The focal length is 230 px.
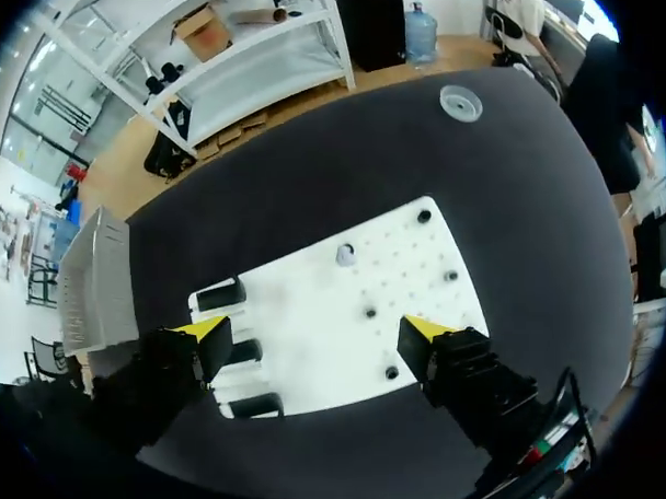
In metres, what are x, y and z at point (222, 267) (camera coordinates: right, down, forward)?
(-0.128, 0.022, 0.249)

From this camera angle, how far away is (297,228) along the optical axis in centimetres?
24.2

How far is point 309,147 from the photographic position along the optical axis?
0.859 ft

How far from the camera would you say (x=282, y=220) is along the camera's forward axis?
0.25m

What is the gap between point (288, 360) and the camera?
206 millimetres

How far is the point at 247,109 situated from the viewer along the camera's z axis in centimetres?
113.0

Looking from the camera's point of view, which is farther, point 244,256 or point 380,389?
point 244,256

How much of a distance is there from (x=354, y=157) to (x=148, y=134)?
8.806 ft

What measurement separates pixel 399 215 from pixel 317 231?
0.08 metres

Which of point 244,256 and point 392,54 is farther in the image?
point 392,54

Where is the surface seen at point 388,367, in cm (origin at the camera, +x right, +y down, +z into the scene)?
(5.1, 10.8, 18.9)

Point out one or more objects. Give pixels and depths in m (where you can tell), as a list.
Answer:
- small round clear disc (460, 102)
- board (401, 257): 0.209 m
- grey metal box (95, 278)
- pale earbud (344, 255): 0.185 m

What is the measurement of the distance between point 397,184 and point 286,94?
1.26 m

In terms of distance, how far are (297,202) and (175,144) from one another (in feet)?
4.98

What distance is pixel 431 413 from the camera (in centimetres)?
17.4

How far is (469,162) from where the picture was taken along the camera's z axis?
22.1 centimetres

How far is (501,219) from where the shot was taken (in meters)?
0.20

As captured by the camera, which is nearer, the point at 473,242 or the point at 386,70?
the point at 473,242
